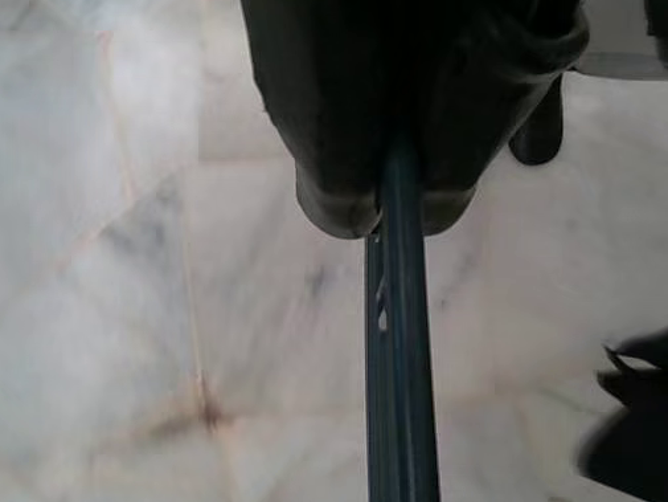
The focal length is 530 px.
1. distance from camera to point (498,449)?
The depth is 0.640 meters.
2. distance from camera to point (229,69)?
The depth is 0.648 meters.
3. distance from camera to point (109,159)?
The depth is 0.658 meters.
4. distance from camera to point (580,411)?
The depth is 0.636 meters.
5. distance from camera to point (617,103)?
The depth is 0.633 meters.
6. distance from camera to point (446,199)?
The depth is 0.078 meters.
